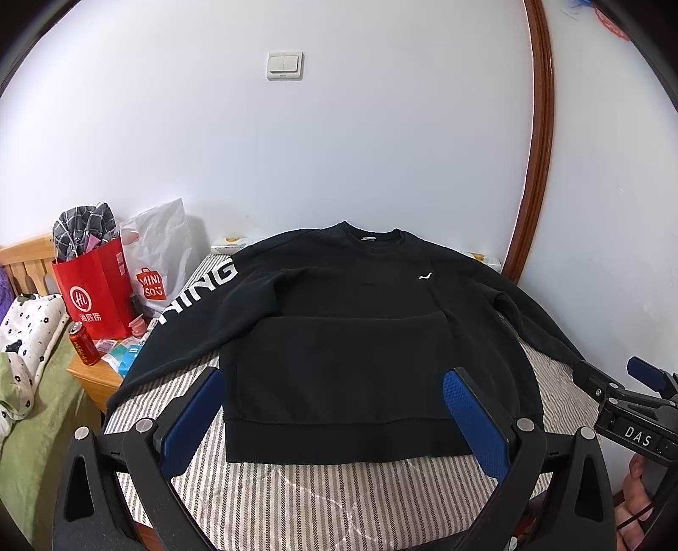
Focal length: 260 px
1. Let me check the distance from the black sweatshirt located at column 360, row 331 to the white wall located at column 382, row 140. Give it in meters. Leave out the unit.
0.455
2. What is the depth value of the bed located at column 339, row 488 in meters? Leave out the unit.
0.218
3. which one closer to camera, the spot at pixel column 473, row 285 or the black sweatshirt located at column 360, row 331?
black sweatshirt located at column 360, row 331
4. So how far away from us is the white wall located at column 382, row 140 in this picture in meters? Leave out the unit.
0.544
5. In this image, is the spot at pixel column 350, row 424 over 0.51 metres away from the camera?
no
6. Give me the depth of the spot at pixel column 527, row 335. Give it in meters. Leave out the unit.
0.421
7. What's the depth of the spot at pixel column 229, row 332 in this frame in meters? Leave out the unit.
0.378
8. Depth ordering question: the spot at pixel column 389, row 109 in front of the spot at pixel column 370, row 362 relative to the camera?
no
